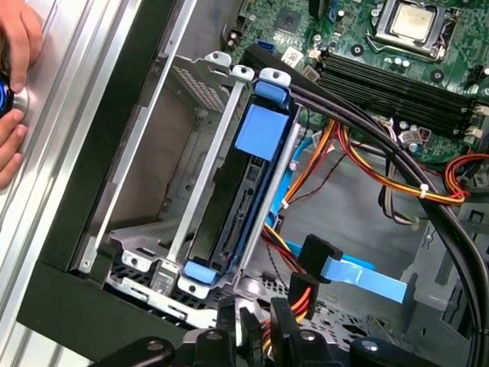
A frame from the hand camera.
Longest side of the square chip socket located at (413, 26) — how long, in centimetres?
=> ~7.3 cm
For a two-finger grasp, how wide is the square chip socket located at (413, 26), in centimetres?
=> ~4.8 cm
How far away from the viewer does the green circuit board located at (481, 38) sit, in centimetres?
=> ~31.3 cm
